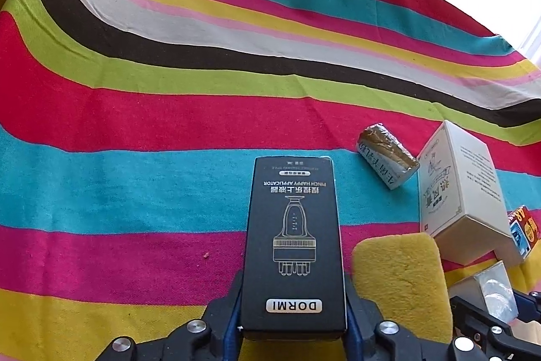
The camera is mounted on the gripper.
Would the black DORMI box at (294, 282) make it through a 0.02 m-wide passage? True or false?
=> False.
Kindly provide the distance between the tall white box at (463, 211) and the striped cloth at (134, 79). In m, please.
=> 0.279 m.
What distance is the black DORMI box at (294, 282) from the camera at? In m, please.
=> 0.092 m.
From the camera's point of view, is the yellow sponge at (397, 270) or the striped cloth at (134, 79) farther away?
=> The striped cloth.
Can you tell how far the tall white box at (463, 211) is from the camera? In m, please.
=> 0.127 m.
